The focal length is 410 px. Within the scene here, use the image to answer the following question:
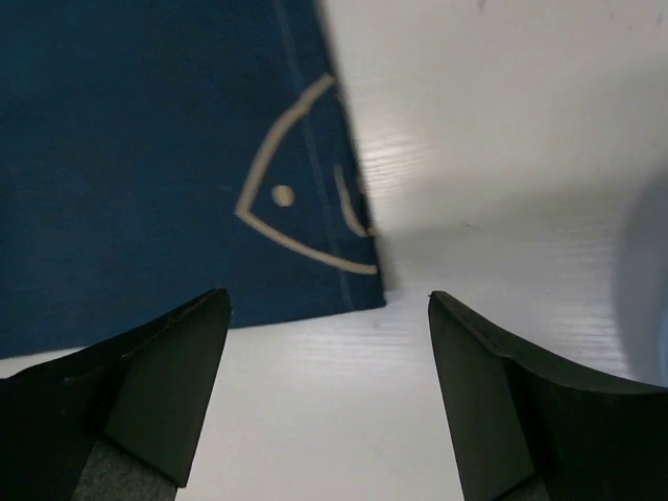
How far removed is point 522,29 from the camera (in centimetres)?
16.4

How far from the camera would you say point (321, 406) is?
9.35 inches

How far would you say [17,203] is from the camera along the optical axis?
274 mm

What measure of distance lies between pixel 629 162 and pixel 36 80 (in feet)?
1.049

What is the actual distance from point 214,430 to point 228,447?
0.047ft

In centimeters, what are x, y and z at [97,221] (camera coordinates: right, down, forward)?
(-15.5, -1.6, 25.6)

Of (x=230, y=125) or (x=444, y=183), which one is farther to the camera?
(x=230, y=125)

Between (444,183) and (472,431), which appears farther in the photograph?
(444,183)

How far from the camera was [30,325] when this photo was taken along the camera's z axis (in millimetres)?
297

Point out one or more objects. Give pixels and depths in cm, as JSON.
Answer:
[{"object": "fish drawing", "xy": [297, 209], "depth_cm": 21.2}]

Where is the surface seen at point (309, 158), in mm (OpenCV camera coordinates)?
(-17, -44, 204)

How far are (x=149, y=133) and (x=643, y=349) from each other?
269 mm

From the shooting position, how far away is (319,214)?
0.209m

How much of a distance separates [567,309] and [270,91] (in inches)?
6.85

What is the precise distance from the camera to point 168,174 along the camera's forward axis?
0.232 metres

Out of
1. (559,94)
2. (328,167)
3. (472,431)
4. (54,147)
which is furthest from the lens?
(54,147)

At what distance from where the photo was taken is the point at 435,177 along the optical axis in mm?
188

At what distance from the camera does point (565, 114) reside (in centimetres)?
16.7
